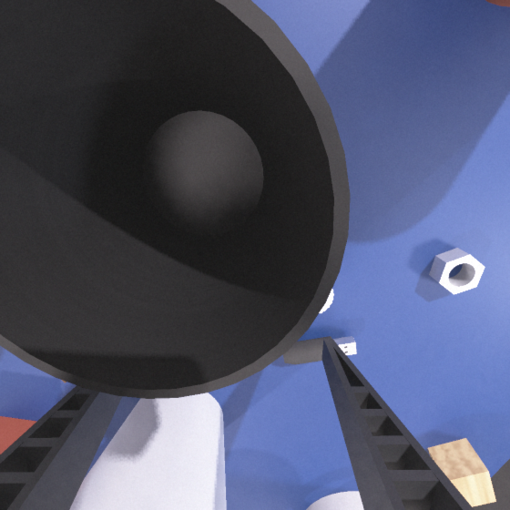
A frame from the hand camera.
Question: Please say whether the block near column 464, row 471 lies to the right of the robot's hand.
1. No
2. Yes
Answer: 2.

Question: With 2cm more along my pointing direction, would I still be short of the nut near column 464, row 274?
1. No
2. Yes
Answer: 2.

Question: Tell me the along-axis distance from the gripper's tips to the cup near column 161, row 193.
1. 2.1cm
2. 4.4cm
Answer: 2.

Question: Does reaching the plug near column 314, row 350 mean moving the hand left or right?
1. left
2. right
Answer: 2.

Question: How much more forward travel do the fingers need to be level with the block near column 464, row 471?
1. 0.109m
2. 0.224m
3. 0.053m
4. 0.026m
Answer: 4.

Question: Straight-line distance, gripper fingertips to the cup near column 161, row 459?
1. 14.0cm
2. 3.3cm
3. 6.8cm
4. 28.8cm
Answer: 3.

